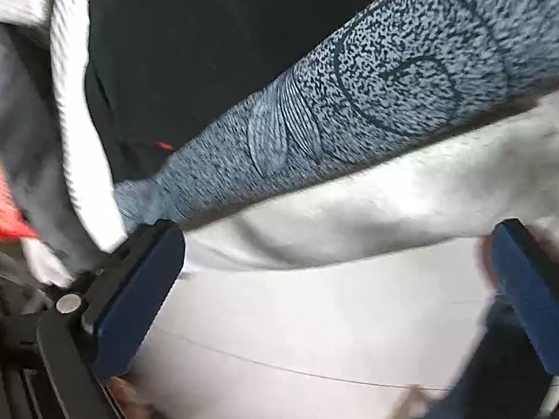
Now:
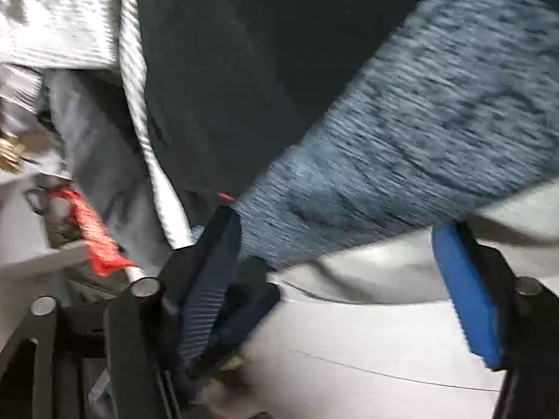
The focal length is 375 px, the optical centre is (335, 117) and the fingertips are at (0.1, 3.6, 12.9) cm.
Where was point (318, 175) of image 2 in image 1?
[275, 113]
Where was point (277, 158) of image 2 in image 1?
[238, 103]
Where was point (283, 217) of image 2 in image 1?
[230, 156]
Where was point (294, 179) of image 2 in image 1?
[252, 118]
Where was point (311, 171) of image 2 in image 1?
[269, 110]
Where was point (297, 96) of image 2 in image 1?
[264, 51]
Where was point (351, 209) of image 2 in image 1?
[295, 146]
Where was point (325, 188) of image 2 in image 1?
[278, 126]
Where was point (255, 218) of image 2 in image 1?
[200, 159]
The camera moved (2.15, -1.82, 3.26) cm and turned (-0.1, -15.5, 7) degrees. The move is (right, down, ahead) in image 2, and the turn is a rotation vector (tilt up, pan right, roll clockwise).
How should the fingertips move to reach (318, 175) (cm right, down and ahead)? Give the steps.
Match in image 1: (275, 113)
Lens distortion: small
Without the rotation = (275, 113) rotated by (0.1, 15.5, -7) degrees = (377, 113)
Disparity in y = 113 - 175 = -62 px
Pixels from centre = 113 - 117 = -4 px
Depth = (focal length * move down - pixels from centre * move ahead) / disparity = (375 * (-1.82) - (-4) * 3.26) / (-62) = (-682.5 - (-13.04)) / (-62) = -669.46 / (-62) = 10.8 cm
Right of the camera = (x - centre x) * depth / focal length = (318 - 335) * 10.8 / 375 = -0.5 cm
Down from the camera = (y - centre y) * depth / focal length = (175 - 117) * 10.8 / 375 = 1.7 cm
From the fingertips = (right, down, depth) - fingertips = (-0.5, 1.7, 10.8) - (0.1, 3.6, 12.9) = (-0.6, -1.9, -2.1) cm
If I closed now, would that point be between the fingertips? no
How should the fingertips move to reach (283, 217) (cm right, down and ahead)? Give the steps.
Match in image 1: (230, 156)
Lens distortion: small
Without the rotation = (230, 156) rotated by (0.1, 15.5, -7) degrees = (339, 160)
Disparity in y = 160 - 217 = -57 px
Pixels from centre = 160 - 117 = 43 px
Depth = (focal length * move down - pixels from centre * move ahead) / disparity = (375 * (-1.82) - 43 * 3.26) / (-57) = (-682.5 - 140.18) / (-57) = -822.68 / (-57) = 14.4 cm
Right of the camera ≈ -2.0 cm
Down from the camera ≈ 4.0 cm
From the fingertips = (right, down, depth) - fingertips = (-2.0, 4.0, 14.4) - (0.1, 3.6, 12.9) = (-2.1, 0.4, 1.5) cm
If I closed now, would that point be between the fingertips? maybe
